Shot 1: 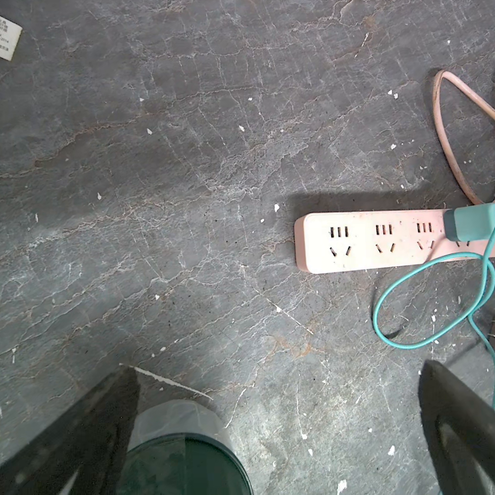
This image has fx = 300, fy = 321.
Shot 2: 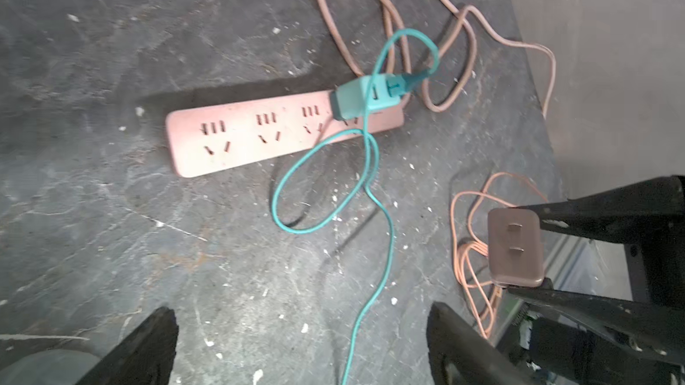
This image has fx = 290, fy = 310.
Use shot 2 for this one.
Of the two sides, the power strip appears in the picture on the left.
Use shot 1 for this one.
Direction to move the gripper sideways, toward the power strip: right.
